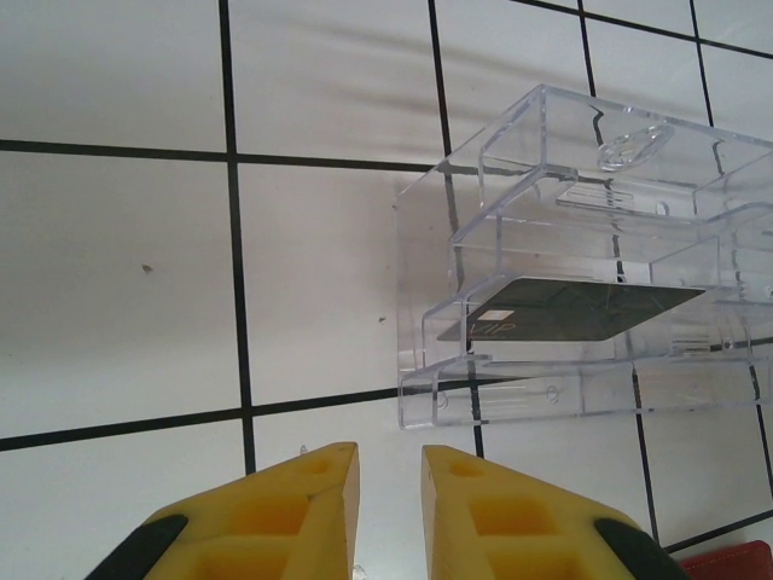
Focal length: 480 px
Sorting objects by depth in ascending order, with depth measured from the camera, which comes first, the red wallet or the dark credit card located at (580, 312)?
the dark credit card
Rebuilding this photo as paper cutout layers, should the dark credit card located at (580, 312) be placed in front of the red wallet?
yes
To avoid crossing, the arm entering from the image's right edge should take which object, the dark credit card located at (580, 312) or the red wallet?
the red wallet
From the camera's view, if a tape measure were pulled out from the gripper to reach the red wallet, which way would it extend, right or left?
right
